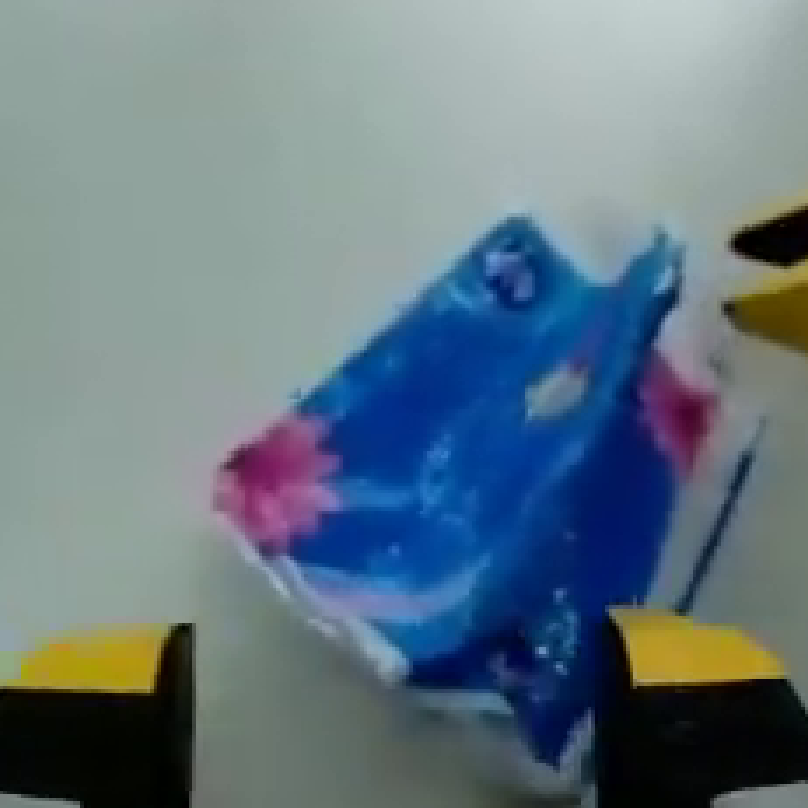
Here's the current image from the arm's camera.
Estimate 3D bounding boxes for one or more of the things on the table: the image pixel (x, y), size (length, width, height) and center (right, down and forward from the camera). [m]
blue floral plastic bag: [536, 445], [0.143, 0.108, 0.040], [0.038, 0.011, 0.178] m

